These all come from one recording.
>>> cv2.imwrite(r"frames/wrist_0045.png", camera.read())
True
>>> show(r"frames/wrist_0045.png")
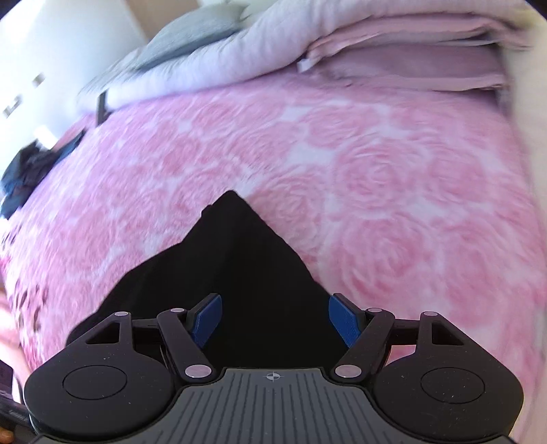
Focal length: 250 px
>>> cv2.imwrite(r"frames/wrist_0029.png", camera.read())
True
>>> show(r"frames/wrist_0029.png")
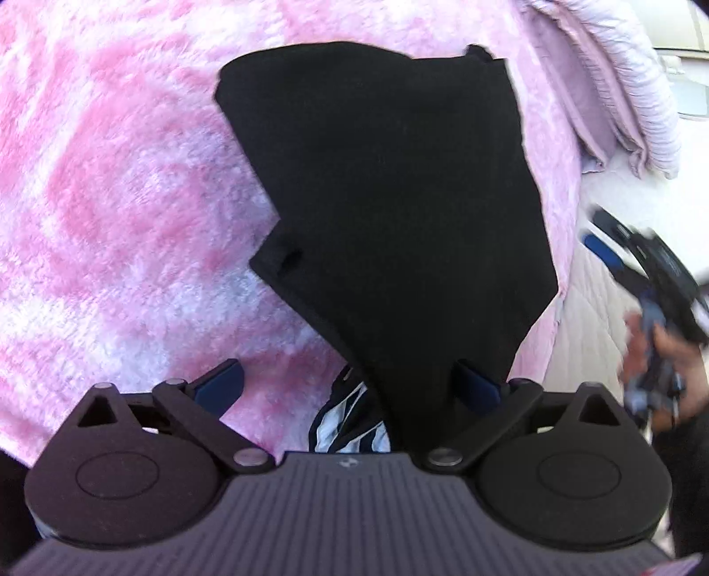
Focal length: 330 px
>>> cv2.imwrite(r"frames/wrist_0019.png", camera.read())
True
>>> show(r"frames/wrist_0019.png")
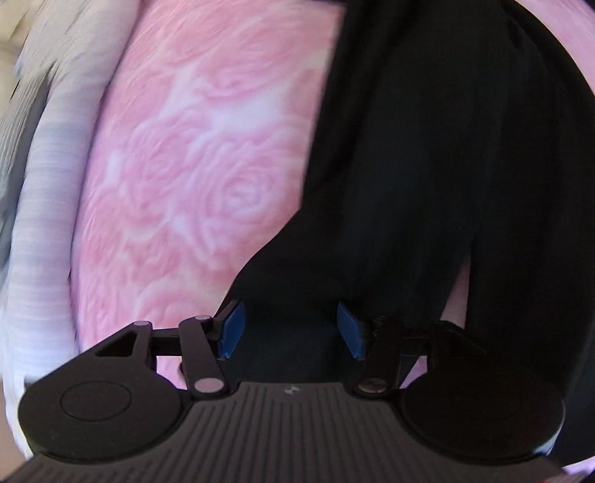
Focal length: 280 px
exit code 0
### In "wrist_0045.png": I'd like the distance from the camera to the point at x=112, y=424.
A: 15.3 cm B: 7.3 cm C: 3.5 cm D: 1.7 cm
C: 3.5 cm

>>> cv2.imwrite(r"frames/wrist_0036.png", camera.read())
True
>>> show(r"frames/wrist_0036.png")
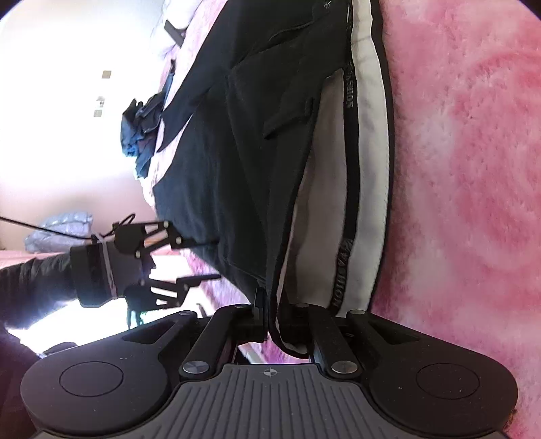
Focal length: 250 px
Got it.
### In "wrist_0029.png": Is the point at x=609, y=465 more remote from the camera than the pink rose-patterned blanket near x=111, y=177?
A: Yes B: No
B: No

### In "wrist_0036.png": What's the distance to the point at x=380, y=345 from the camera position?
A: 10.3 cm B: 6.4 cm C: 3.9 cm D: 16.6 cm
B: 6.4 cm

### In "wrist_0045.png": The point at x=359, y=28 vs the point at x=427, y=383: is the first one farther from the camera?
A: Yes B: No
A: Yes

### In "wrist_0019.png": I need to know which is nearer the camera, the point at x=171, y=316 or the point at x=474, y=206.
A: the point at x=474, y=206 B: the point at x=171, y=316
A: the point at x=474, y=206

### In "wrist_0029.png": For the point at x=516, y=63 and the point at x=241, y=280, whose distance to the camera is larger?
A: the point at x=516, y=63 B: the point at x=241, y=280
A: the point at x=516, y=63

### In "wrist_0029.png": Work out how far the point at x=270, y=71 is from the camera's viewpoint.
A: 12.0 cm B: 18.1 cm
A: 12.0 cm

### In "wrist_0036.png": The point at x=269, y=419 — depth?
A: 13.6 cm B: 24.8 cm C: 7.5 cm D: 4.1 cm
D: 4.1 cm

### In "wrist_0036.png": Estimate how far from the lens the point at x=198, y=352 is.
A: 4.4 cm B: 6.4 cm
B: 6.4 cm

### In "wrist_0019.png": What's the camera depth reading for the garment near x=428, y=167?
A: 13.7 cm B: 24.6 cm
A: 13.7 cm

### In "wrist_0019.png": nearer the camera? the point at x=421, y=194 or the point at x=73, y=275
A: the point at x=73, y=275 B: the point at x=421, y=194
B: the point at x=421, y=194

